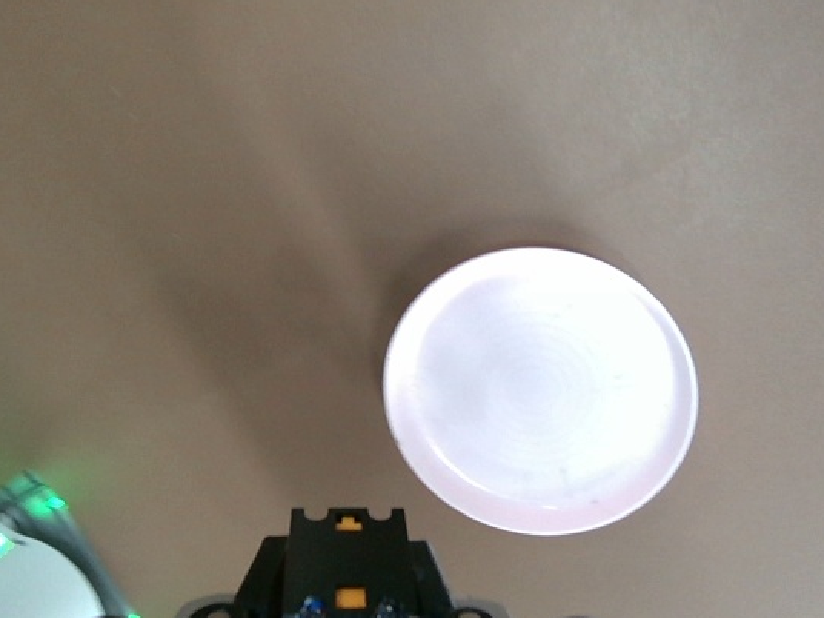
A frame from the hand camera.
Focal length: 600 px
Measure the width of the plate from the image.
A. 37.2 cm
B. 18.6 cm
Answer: B.
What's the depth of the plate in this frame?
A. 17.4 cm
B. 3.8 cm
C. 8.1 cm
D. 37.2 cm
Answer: D.
